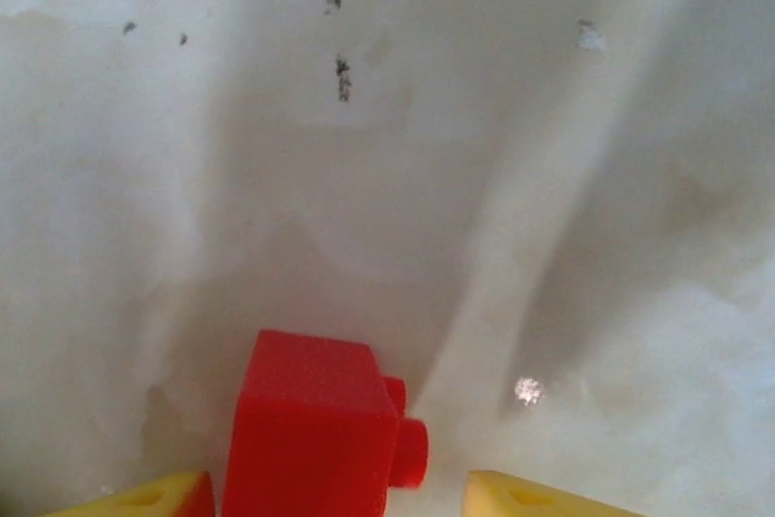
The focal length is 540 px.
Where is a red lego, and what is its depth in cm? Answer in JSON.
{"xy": [325, 439], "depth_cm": 6.6}
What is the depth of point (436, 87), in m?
0.086
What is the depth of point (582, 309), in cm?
9.4
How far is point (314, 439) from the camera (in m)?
0.065
